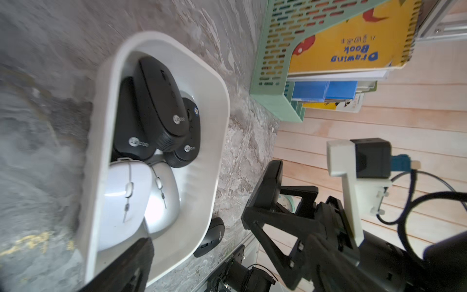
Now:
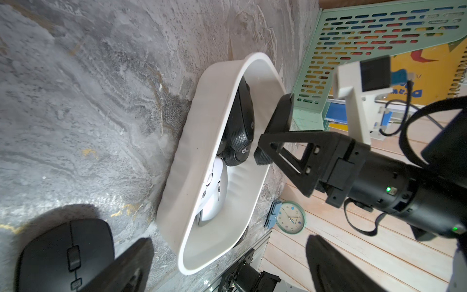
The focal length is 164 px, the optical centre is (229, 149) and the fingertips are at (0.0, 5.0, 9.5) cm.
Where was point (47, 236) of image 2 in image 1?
out of view
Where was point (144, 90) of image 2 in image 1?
[6, 98]
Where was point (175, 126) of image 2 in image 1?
[79, 135]
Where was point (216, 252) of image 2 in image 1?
[165, 267]
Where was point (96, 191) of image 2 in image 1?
out of view
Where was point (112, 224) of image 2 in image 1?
[7, 263]
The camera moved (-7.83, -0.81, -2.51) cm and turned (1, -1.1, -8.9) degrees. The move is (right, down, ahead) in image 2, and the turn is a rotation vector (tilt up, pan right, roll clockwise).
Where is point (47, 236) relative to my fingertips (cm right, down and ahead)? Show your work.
In image 1: out of view, so can't triangulate
Estimated depth ≈ 11.6 cm
Right of the camera ≈ -12.9 cm
Down from the camera ≈ 5.8 cm
From the fingertips = (right, down, depth) - fingertips = (-12.9, 5.8, 11.6) - (0.0, 5.0, 9.5) = (-12.9, 0.8, 2.1) cm
Would the fingertips close on that exact spot? no
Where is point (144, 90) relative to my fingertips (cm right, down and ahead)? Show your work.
In image 1: (6, 98)
Lens distortion: small
With the camera's turn undone = (6, 98) rotated by (-1, 1.1, 8.9) degrees = (26, 70)
Disparity in x = 26 - 144 = -118 px
Pixels from centre = 26 - 229 = -203 px
Depth = (focal length * move right - pixels from centre * move ahead) / disparity = (164 * (-7.83) - (-203) * (-2.51)) / (-118) = (-1284.12 - 509.53) / (-118) = -1793.65 / (-118) = 15.2 cm
Right of the camera ≈ -7.8 cm
Down from the camera ≈ -5.1 cm
From the fingertips = (right, down, depth) - fingertips = (-7.8, -5.1, 15.2) - (0.0, 5.0, 9.5) = (-7.8, -10.1, 5.7) cm
Would the fingertips close on that exact spot? no
